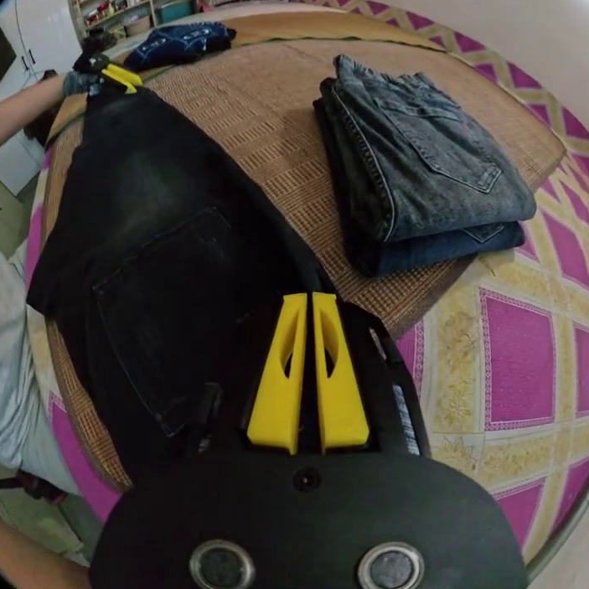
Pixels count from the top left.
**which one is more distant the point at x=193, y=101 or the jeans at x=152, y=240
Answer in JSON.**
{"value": "point at x=193, y=101"}

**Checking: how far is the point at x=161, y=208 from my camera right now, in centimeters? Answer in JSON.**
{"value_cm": 28}

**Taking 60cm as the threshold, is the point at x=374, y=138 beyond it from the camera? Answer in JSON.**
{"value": false}

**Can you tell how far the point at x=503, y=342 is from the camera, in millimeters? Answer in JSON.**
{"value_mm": 247}

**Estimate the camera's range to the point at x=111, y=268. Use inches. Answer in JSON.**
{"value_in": 10}

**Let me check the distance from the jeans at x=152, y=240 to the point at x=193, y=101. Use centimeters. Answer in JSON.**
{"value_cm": 40}

